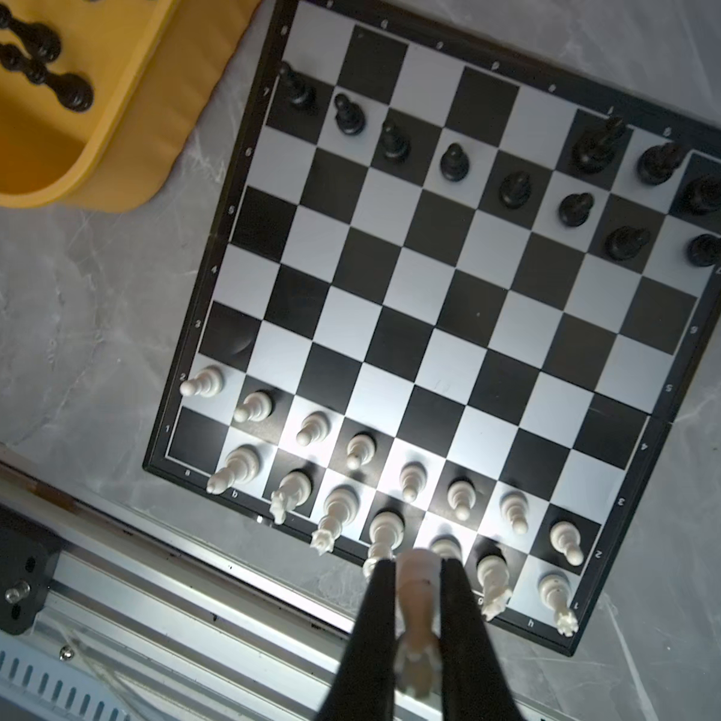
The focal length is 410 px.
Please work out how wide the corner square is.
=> 3.0 centimetres
